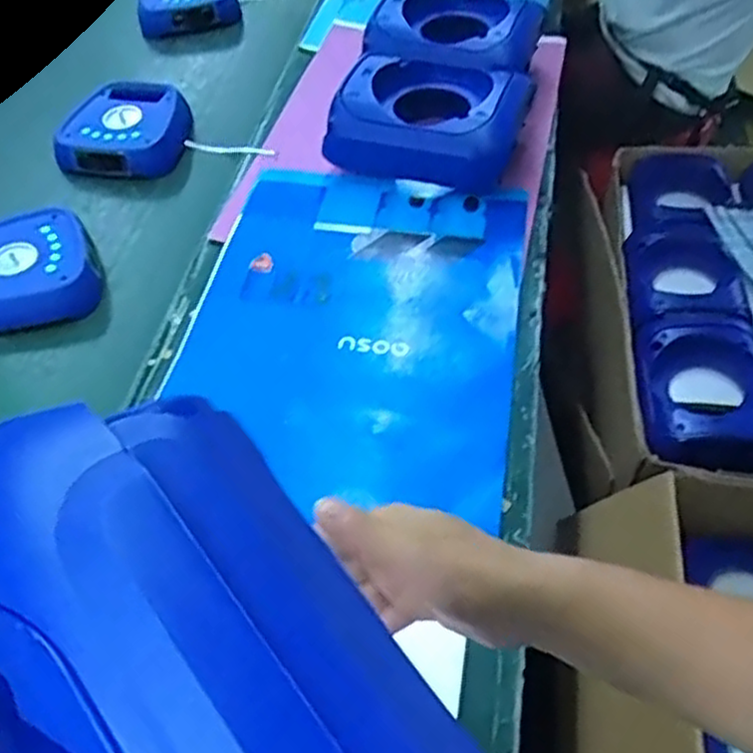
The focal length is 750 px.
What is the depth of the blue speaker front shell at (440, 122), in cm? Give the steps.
Opposite edges: (330, 108), (518, 135)
Physical size ≈ 22.9 cm
Size in pixels = sqrt((518 - 330)^2 + (135 - 108)^2) = 190 px
Distance = focal length * physical size / size in pixels = 750 * 22.9 / 190 = 90.4 cm
